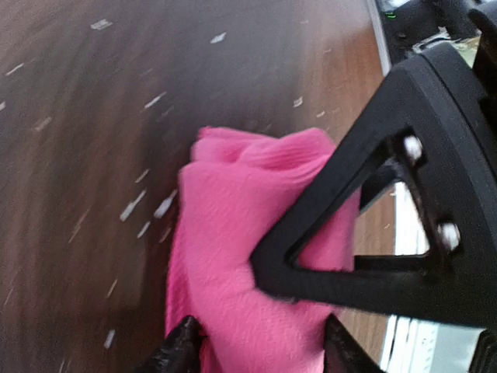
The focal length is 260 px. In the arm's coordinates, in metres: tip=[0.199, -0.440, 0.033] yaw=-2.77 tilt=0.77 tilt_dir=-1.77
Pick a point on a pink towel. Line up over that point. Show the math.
Pink towel: at (242, 179)
Where the gripper would land: (257, 329)
Error right in the image ≈ -0.014 m
Error up in the image ≈ 0.055 m
Image right, in the arm's axes = (cos(yaw), sin(yaw)) = (cos(-2.77), sin(-2.77)) = (-0.932, -0.363)
Image up, in the arm's axes = (-sin(yaw), cos(yaw)) = (0.363, -0.932)
Move = error right * image right + error up * image up = -0.014 * (-0.932, -0.363) + 0.055 * (0.363, -0.932) = (0.033, -0.046) m
New position = tip + move = (0.199, -0.440) + (0.033, -0.046) = (0.232, -0.486) m
Length of the move = sqrt(0.033^2 + (-0.046)^2) = 0.057 m
Lined up before the move (within 0.02 m)? 0.057 >= 0.02, so no
